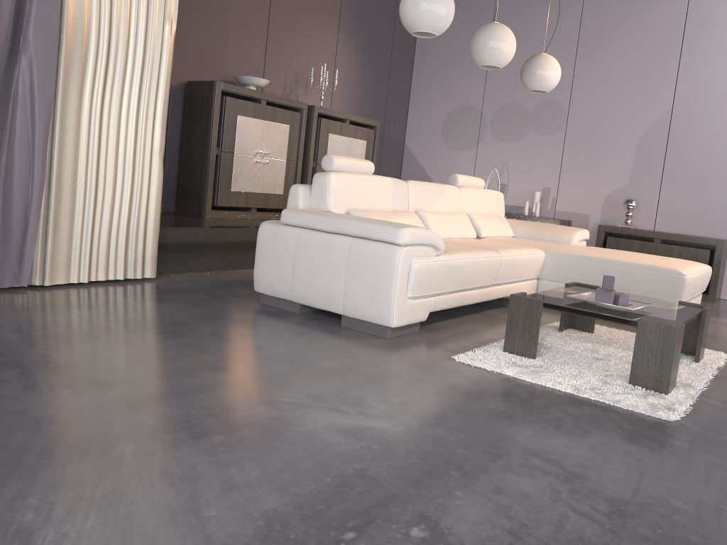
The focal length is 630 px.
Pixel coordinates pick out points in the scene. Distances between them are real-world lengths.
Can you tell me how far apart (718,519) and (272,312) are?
2195mm

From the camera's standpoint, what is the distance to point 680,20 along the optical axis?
5.98 m

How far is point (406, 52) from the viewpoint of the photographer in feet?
24.9

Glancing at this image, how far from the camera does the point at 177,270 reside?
4.08 m

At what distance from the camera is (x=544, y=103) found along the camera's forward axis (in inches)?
267

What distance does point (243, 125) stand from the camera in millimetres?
5133

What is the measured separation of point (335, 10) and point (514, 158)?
98.3 inches

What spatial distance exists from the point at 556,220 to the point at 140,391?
5123 mm

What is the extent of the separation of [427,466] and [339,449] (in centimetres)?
24

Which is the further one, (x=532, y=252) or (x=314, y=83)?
(x=314, y=83)

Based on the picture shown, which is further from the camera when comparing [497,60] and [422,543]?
[497,60]

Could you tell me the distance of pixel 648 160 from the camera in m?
6.16

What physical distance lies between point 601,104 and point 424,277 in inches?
170

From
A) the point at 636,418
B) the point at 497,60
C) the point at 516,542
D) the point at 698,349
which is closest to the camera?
the point at 516,542

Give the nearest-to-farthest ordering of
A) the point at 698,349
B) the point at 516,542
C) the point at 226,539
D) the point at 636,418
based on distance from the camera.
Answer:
the point at 226,539
the point at 516,542
the point at 636,418
the point at 698,349

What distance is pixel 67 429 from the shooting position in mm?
1619

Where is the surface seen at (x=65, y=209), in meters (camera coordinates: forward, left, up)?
(3.26, 1.55, 0.16)

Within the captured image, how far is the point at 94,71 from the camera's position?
3.29 meters

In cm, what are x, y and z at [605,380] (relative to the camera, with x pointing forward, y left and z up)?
(261, -101, -58)

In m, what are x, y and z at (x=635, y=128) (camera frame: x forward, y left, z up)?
(6.23, -2.70, 1.12)

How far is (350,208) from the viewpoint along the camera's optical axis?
356cm

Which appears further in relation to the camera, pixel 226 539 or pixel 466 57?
pixel 466 57

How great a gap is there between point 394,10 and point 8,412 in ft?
21.4
